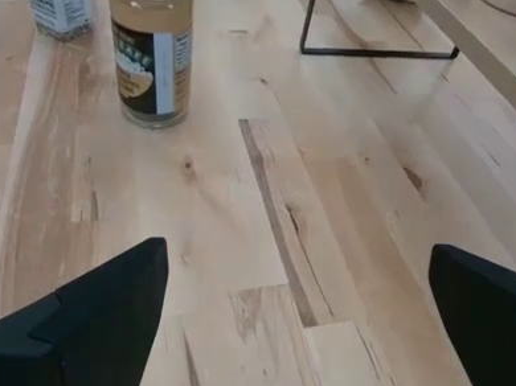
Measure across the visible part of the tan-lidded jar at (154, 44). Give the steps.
Physical span ≈ 5.5 cm
Opposite edges: (114, 44), (191, 44)
Span in the image = 191 − 114 = 77 px
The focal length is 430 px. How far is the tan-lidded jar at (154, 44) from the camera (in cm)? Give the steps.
Distance from the camera = focal length × physical span ÷ span in the image = 430 × 5.5 ÷ 77 = 30.7 cm
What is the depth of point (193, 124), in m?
0.369
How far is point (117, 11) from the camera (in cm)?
29.0
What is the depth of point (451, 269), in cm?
9.6
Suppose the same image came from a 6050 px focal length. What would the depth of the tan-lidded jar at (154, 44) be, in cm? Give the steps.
Distance from the camera = focal length × physical span ÷ span in the image = 6050 × 5.5 ÷ 77 = 432.1 cm
